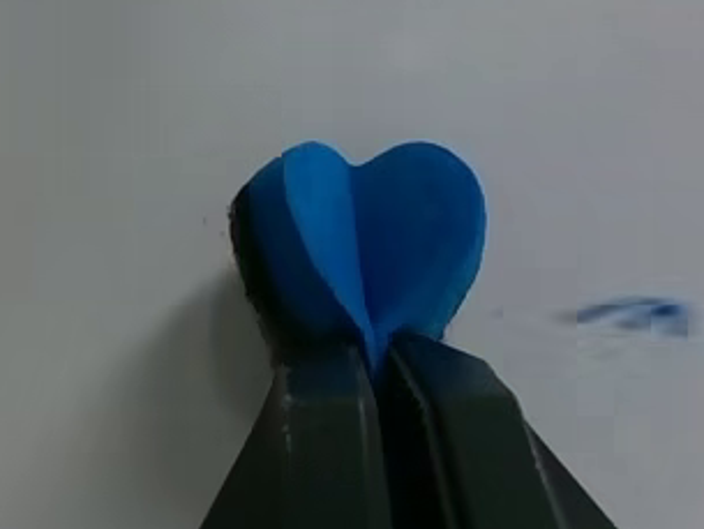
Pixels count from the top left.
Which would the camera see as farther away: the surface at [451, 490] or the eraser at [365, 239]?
It's the eraser at [365, 239].
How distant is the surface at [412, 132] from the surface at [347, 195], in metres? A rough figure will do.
Around 0.02 metres.
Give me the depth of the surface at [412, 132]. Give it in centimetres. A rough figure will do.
Around 12 centimetres.
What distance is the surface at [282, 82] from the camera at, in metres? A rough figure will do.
About 0.13 metres from the camera.
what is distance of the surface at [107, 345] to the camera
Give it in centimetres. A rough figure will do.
Looks like 12 centimetres.
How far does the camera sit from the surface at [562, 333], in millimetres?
Approximately 116 millimetres.
